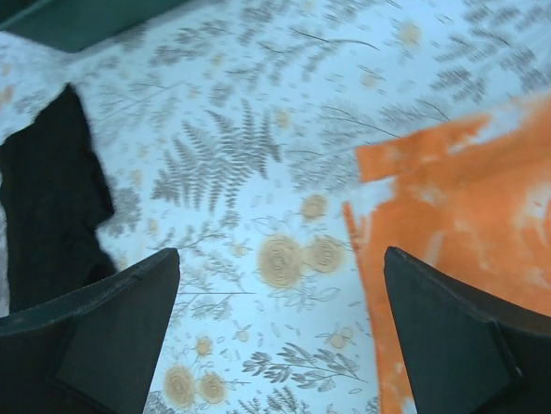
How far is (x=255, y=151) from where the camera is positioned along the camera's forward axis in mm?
324

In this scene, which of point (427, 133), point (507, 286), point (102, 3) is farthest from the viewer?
point (102, 3)

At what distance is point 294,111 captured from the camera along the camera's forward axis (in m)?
0.307

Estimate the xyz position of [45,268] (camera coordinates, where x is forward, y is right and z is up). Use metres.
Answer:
(0.446, -0.279, -0.075)

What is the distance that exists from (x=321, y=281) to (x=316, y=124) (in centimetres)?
12.7

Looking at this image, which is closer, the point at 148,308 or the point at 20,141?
the point at 148,308

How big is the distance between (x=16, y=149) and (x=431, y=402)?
0.587m

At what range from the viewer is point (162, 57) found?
38.4 centimetres

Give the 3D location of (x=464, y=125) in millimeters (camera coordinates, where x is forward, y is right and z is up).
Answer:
(209, 110, 48)

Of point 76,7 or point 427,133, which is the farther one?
point 76,7

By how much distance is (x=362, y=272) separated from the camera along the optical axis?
0.755ft

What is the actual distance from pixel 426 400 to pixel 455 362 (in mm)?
27

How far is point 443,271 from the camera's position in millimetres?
206

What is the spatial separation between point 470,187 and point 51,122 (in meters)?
0.491

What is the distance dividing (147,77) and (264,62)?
0.483ft

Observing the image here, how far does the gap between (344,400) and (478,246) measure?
161 mm

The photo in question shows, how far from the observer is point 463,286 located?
0.100 m

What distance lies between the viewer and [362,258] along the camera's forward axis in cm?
22.7

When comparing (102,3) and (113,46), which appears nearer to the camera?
(102,3)

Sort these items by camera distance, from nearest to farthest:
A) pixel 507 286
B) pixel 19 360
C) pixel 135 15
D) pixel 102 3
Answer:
1. pixel 19 360
2. pixel 507 286
3. pixel 102 3
4. pixel 135 15

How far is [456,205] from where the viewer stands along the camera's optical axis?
0.682 feet

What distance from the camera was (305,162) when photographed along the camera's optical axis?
30.0cm

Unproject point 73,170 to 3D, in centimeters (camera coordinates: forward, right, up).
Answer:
(44.2, -24.2, 4.4)
